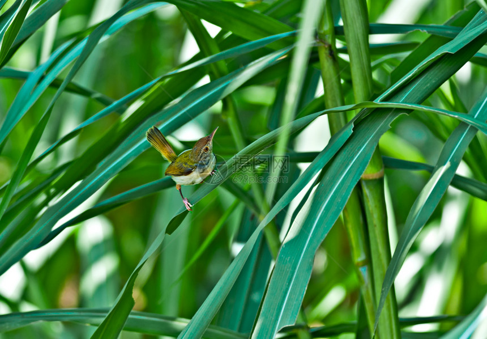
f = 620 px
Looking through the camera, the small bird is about 77.2 cm away.
